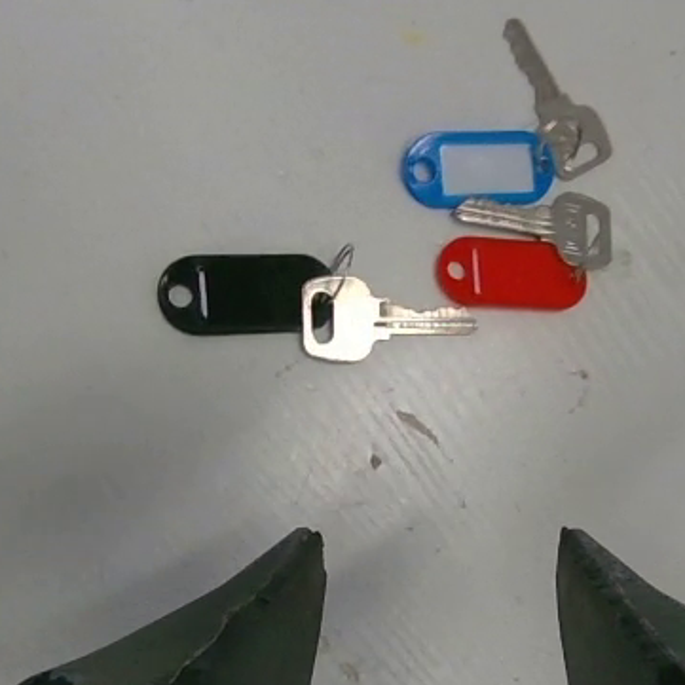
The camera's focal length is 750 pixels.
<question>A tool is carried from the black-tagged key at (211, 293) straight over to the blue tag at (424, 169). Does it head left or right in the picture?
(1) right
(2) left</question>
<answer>(1)</answer>
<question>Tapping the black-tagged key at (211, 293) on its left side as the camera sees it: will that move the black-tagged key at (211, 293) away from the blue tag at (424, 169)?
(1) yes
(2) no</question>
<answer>(2)</answer>
